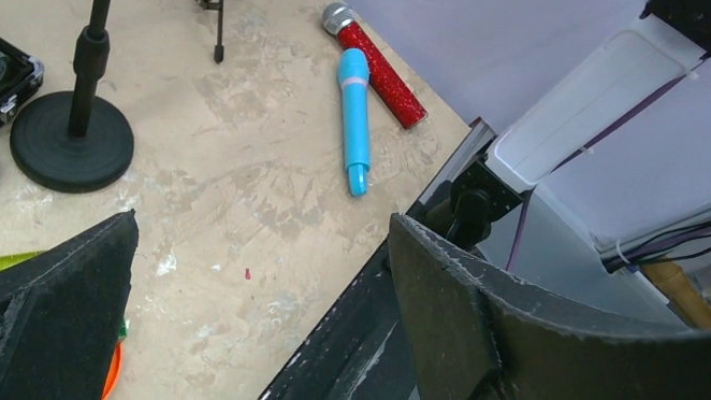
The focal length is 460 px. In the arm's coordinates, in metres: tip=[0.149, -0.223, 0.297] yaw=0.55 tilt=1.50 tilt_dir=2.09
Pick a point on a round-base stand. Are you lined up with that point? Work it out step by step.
Round-base stand: pixel (70, 163)
Where the gripper would land if lowered vertically: (118, 384)
Gap right in the image ≈ -0.083 m
Gap up in the image ≈ 0.173 m
Image right, in the arm's axes = (cos(yaw), sin(yaw)) = (cos(0.55), sin(0.55)) = (0.853, 0.523)
Image up, in the arm's axes = (-sin(yaw), cos(yaw)) = (-0.523, 0.853)
Move = gap right · image right + gap up · image up = -0.083 · (0.853, 0.523) + 0.173 · (-0.523, 0.853) = (-0.161, 0.104) m
New position = tip + move = (0.149, -0.223) + (-0.161, 0.104) = (-0.012, -0.119) m
Distance to move = √((-0.161)² + 0.104²) = 0.192 m
Lined up (within 0.02 m)? 0.192 ≥ 0.02, so no
